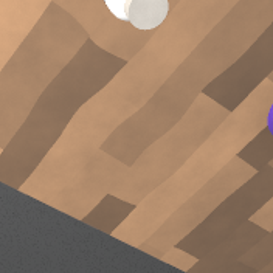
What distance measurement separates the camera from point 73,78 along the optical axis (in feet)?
1.661

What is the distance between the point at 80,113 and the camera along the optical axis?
53.3 cm

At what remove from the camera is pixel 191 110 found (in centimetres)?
57.3

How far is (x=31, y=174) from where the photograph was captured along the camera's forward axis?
560mm

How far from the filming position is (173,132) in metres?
0.583

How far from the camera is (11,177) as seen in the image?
554 mm
